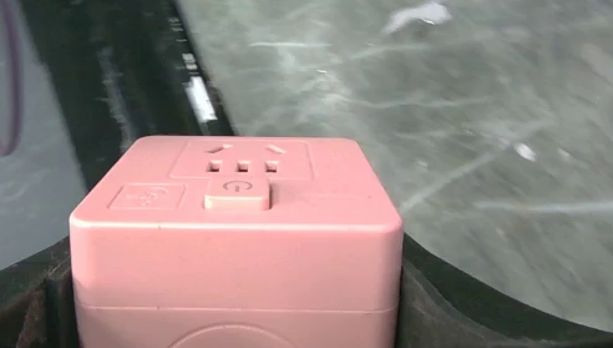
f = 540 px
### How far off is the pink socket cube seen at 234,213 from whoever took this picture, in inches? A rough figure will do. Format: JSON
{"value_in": 4}

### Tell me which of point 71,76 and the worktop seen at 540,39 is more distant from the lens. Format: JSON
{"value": "point 71,76"}

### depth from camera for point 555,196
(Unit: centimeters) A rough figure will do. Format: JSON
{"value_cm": 25}

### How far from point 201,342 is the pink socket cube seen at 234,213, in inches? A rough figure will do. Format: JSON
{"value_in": 1}

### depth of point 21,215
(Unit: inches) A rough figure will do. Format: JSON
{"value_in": 16}

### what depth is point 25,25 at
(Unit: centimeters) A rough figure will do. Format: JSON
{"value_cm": 40}

